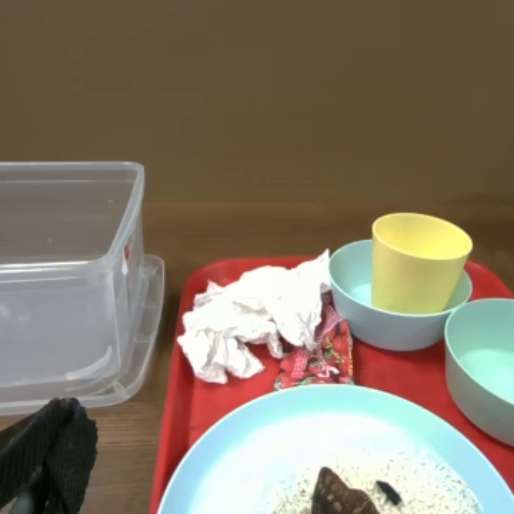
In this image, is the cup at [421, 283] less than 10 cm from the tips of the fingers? No.
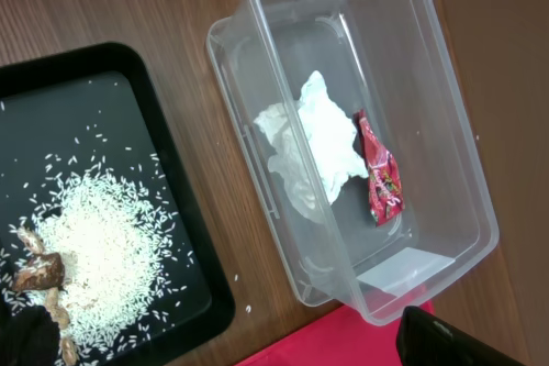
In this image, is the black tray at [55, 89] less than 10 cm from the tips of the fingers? No.
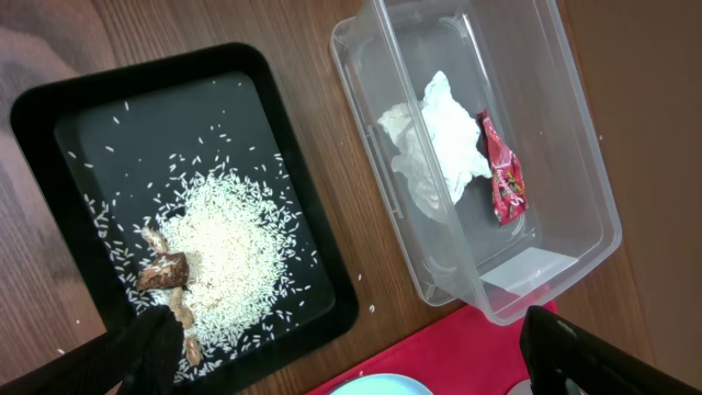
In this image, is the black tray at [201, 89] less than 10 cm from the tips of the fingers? No.
